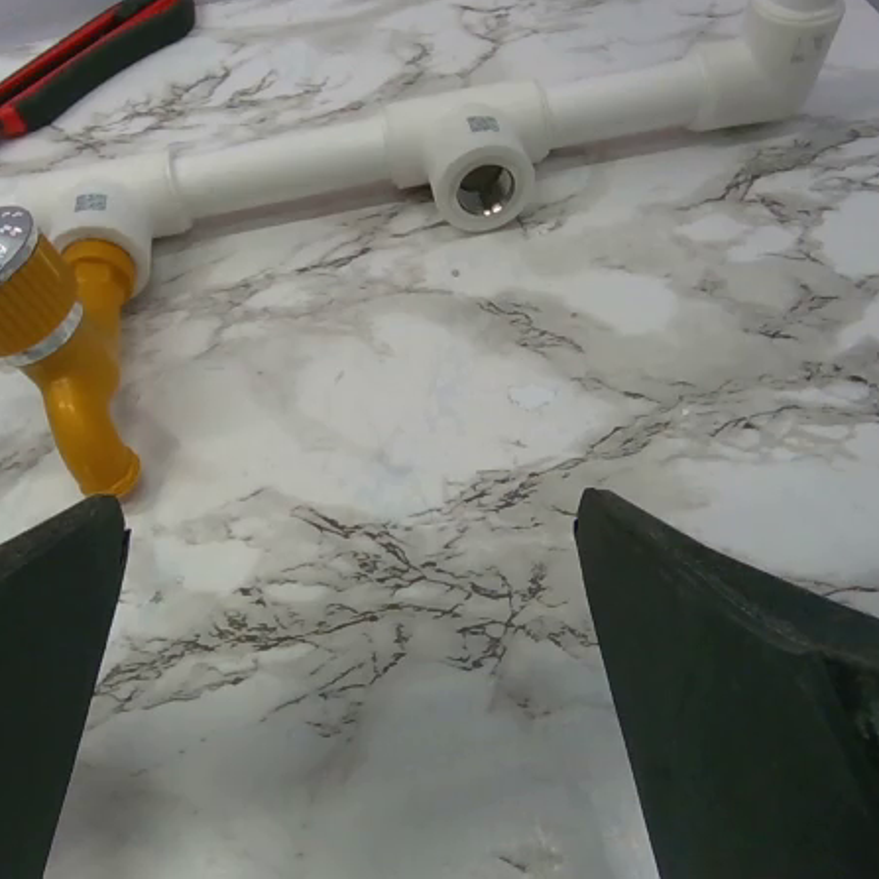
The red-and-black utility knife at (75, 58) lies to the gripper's left.
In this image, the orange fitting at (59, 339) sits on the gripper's left.
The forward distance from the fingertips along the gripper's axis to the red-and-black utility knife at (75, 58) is 317 mm.
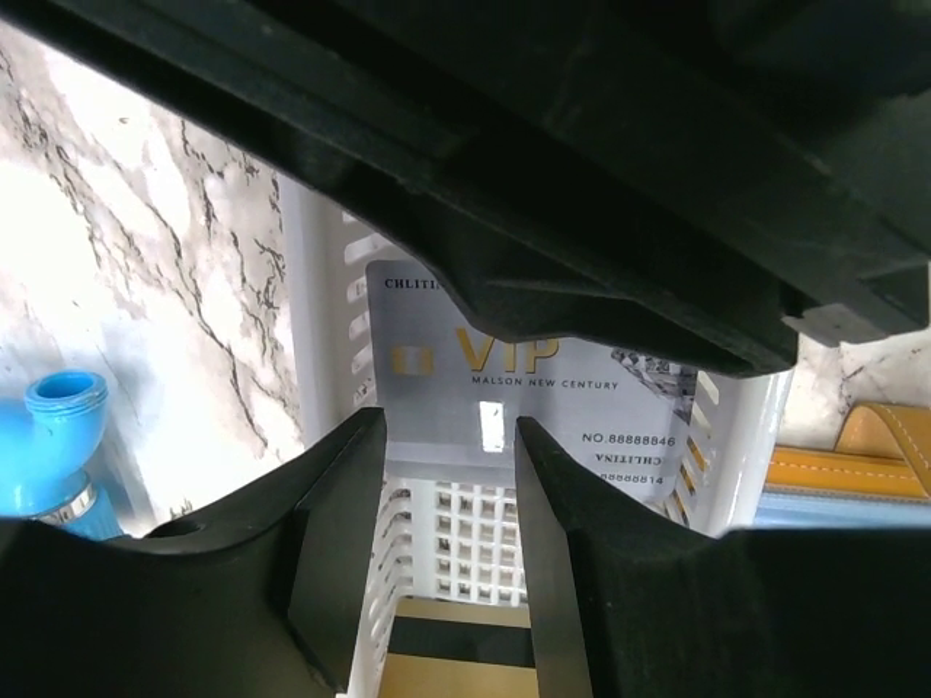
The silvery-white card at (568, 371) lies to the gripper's right.
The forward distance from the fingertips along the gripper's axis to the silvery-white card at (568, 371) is 15 mm.
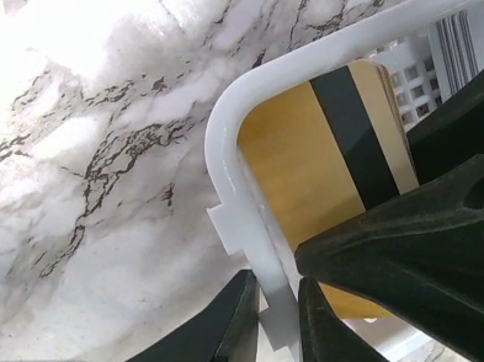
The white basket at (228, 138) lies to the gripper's left.
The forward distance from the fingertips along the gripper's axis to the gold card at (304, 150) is 32 mm.
